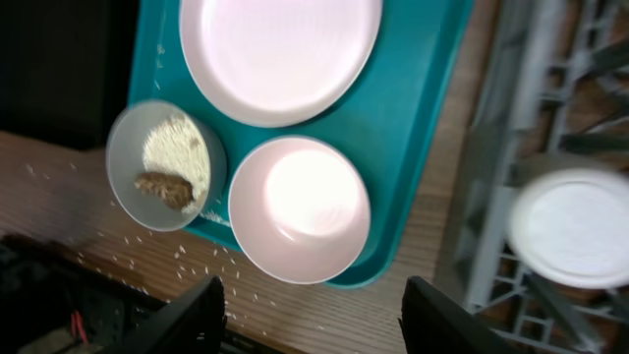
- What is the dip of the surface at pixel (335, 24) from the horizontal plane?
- Around 1°.
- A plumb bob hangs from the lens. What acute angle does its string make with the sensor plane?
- Around 71°.
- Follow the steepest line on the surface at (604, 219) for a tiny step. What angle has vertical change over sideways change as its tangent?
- Around 8°.
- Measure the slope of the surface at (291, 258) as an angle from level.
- Around 62°.
